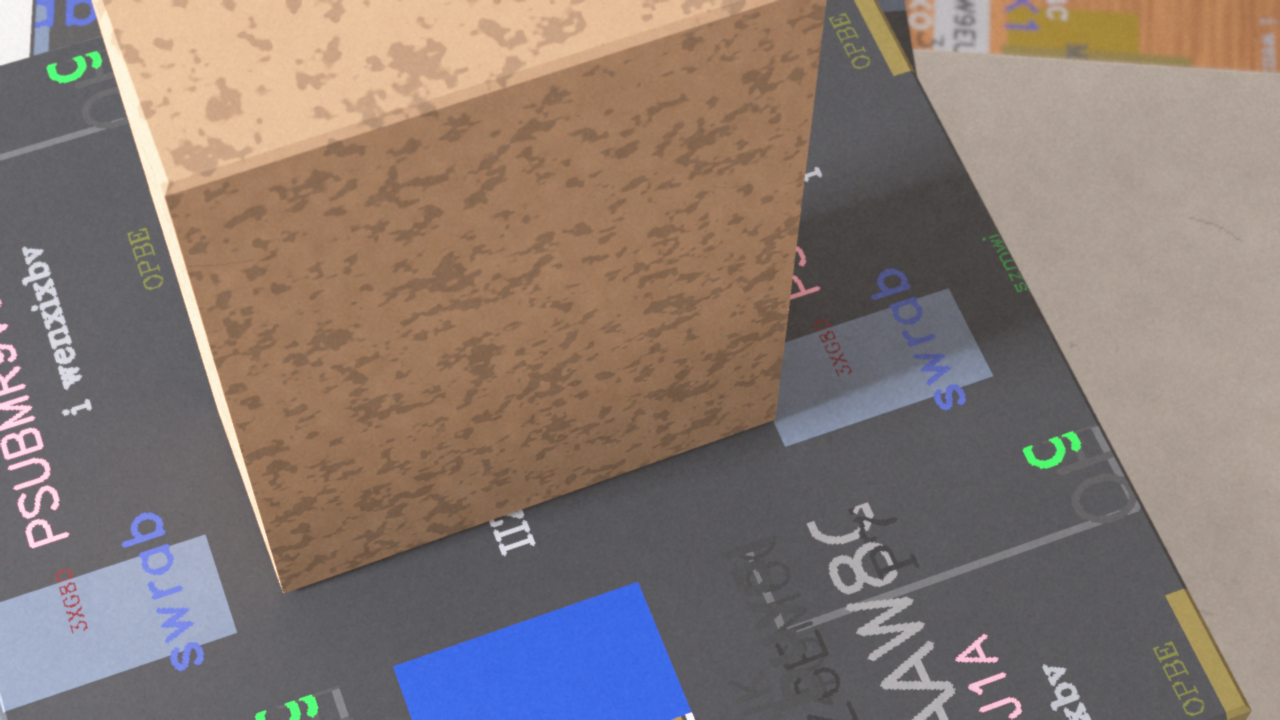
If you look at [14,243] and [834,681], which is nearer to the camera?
[834,681]

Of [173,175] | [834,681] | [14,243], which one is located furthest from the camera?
[14,243]

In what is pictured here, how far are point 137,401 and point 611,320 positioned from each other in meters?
0.077

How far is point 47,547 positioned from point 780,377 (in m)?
0.097

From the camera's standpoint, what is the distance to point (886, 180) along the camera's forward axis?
0.346m

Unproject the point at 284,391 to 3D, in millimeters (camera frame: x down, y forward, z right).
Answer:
(3, 270, -39)

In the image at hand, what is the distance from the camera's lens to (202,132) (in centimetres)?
23.4

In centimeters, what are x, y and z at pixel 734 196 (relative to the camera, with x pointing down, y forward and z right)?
(-1.8, 27.2, 1.1)

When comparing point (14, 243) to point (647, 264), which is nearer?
point (647, 264)

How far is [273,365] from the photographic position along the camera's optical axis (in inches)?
10.42

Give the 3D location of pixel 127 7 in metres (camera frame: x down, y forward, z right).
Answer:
(-0.035, 0.241, -0.050)

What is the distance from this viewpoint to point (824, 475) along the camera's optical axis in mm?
323

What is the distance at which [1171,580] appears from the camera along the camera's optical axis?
31.6 centimetres

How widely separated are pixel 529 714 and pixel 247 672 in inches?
1.42

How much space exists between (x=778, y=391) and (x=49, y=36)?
0.490ft

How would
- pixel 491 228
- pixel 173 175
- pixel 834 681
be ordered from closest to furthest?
pixel 173 175, pixel 491 228, pixel 834 681

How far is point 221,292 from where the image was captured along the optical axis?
24.9 cm

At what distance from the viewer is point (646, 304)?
28.5cm

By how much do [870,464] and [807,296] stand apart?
27mm

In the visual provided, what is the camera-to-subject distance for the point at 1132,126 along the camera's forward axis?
429 millimetres

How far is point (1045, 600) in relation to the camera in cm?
31.5

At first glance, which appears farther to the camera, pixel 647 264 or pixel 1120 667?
pixel 1120 667

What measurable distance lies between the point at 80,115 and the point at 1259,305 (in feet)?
0.643
